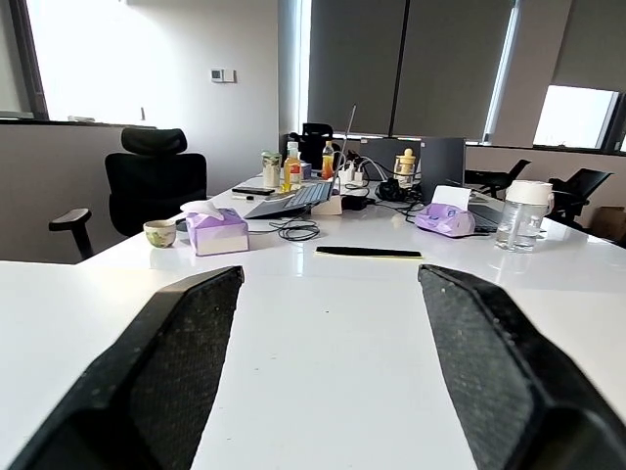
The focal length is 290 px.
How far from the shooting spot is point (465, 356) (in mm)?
70

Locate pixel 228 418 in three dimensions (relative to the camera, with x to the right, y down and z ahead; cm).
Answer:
(-7.5, 13.1, 23.7)

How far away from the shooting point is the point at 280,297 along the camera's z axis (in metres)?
0.421

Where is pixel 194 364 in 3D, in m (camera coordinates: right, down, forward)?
(-0.030, 0.026, 0.069)

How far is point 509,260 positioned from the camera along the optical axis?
61.7cm

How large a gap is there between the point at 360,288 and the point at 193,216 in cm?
34.0

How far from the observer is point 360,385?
0.912ft

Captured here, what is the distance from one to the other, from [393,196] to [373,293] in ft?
2.344

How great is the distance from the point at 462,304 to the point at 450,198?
748 mm

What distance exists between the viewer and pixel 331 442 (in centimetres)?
22.4

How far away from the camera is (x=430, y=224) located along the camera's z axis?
2.453ft

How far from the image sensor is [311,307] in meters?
0.400

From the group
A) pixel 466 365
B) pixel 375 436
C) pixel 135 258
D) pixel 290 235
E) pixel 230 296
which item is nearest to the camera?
pixel 466 365

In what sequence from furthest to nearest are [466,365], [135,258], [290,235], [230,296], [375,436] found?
[290,235]
[135,258]
[375,436]
[230,296]
[466,365]

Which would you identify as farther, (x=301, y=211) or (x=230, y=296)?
(x=301, y=211)

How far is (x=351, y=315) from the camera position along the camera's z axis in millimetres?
387

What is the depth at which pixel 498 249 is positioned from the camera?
2.240 feet

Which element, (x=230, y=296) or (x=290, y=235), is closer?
(x=230, y=296)

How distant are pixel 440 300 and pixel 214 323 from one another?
2.47 inches

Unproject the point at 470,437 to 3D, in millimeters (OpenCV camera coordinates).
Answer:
(34, 42, 68)

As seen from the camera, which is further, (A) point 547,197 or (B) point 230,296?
(A) point 547,197

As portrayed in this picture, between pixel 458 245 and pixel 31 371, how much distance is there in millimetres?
728

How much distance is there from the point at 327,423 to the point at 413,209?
867mm
